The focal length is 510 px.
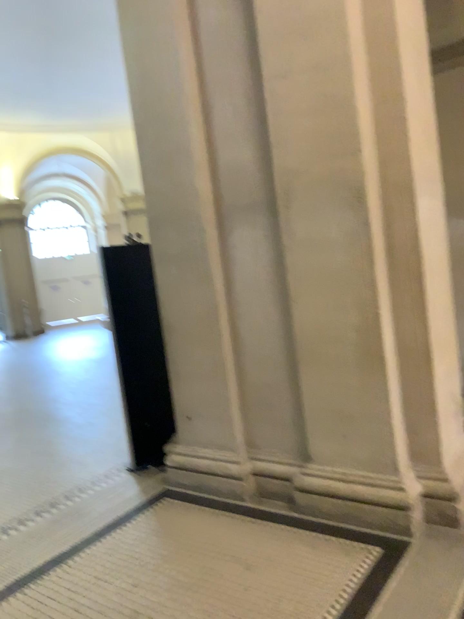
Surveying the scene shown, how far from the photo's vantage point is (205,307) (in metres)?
3.40

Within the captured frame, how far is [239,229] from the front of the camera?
3254mm

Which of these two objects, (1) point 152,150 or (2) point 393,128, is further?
(1) point 152,150

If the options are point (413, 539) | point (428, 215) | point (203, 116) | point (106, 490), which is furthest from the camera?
point (106, 490)

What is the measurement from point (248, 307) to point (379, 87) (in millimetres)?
1464

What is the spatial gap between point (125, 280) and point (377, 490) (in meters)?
2.47

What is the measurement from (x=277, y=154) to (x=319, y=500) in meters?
2.01

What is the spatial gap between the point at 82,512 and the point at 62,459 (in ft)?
3.92

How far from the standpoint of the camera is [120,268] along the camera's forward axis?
13.6ft

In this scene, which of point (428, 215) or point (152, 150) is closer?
point (428, 215)

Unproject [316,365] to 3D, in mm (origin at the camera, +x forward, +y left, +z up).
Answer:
(2955, -483, -331)

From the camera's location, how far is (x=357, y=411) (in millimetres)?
2846

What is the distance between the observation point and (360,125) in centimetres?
264

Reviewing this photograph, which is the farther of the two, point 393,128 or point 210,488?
point 210,488

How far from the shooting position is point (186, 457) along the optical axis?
3.62 metres

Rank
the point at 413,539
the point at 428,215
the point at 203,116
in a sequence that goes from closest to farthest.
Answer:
the point at 413,539 < the point at 428,215 < the point at 203,116

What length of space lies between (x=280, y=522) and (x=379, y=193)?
6.43 feet

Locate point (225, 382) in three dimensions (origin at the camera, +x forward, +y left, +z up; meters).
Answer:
(3.40, 0.05, -0.49)

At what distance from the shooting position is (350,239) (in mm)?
2717

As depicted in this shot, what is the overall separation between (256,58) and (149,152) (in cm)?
92

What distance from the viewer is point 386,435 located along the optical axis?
2.77 meters

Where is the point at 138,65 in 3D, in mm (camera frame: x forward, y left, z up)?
(3430, 637, 1623)

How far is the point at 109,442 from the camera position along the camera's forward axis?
482 centimetres
